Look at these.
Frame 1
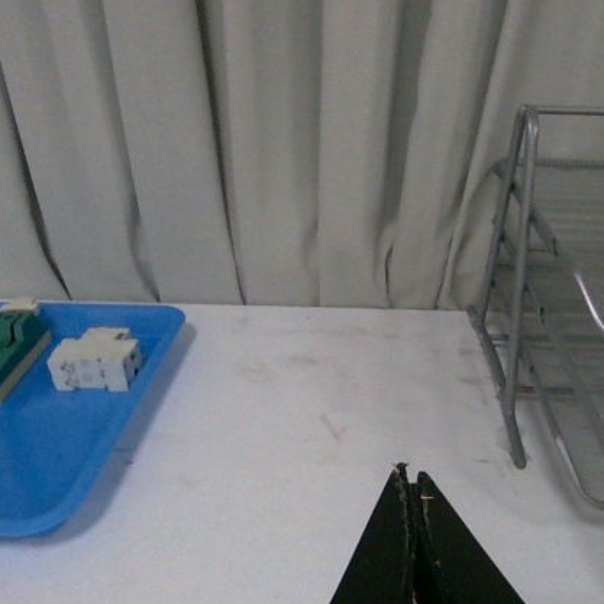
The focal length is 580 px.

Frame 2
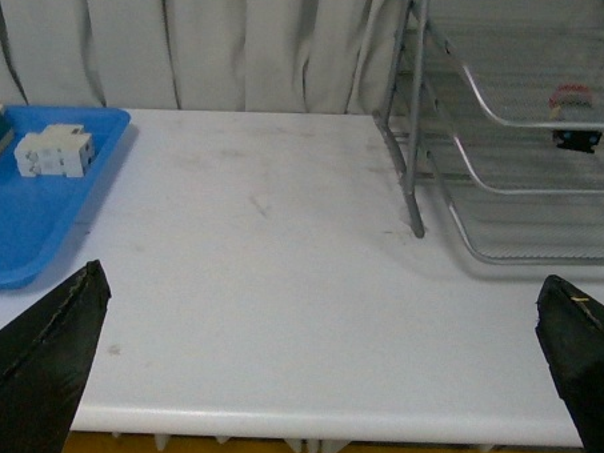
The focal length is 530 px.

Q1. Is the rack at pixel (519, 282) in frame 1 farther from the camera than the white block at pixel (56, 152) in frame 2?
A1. No.

